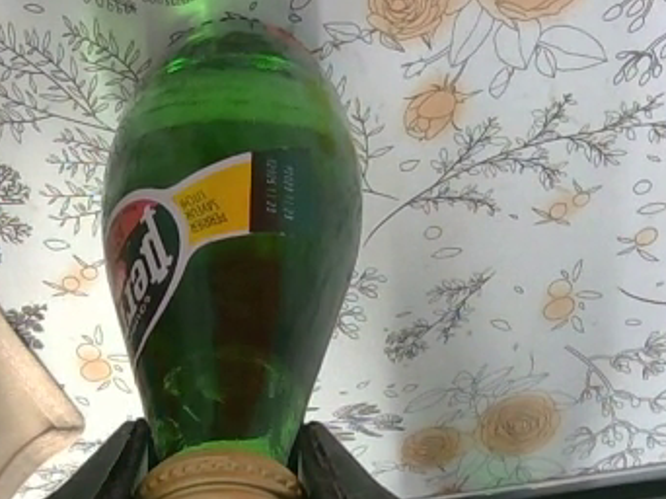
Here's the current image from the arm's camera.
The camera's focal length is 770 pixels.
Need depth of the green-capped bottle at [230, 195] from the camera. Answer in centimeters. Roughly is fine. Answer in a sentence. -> The green-capped bottle appears at a camera distance of 15 centimetres.
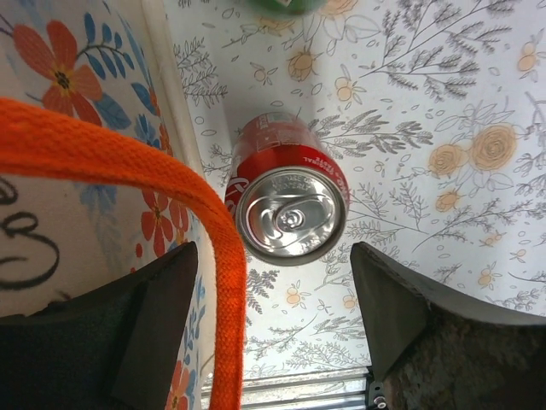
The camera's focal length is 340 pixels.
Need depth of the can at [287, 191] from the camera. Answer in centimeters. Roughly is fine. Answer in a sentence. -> The can at [287, 191] appears at a camera distance of 16 centimetres.
